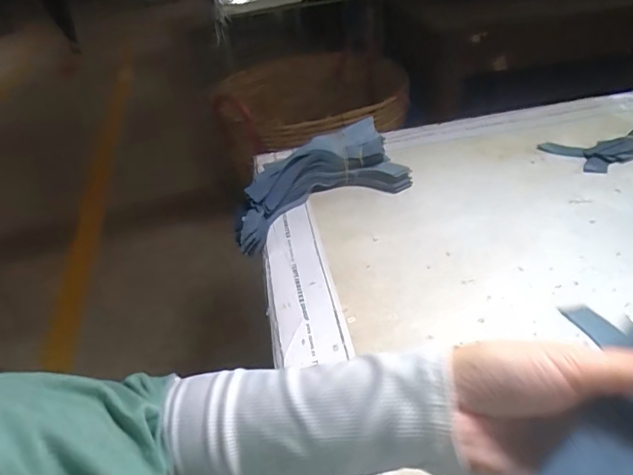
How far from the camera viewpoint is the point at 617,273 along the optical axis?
0.49 meters

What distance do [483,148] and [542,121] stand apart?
0.12m

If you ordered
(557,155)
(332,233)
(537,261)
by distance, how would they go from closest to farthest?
1. (537,261)
2. (332,233)
3. (557,155)

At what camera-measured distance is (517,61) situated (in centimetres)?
174.3

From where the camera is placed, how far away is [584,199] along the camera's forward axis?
1.917 ft

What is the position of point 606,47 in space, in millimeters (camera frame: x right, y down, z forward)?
(1100, -722, 1805)

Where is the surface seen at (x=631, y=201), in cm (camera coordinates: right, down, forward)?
(38.3, -4.3, 57.7)

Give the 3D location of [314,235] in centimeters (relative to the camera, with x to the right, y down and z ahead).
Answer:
(-0.2, -0.3, 58.0)

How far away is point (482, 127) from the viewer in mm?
767

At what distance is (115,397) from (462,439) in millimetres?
202

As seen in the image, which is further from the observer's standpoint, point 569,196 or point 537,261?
point 569,196

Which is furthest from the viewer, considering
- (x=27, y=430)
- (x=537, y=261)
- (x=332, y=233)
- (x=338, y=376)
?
(x=332, y=233)

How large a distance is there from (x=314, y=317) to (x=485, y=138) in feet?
1.44

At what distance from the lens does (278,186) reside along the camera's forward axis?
609 millimetres

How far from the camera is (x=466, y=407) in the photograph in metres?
0.21

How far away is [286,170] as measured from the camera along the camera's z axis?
61.2cm

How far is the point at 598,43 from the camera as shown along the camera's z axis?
1808 mm

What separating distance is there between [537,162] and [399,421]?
54.7 cm

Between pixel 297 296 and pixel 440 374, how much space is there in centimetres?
29.2

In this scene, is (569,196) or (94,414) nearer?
(94,414)

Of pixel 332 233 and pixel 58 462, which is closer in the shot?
pixel 58 462

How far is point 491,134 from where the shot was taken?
2.441 ft

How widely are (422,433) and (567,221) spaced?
43.1 centimetres
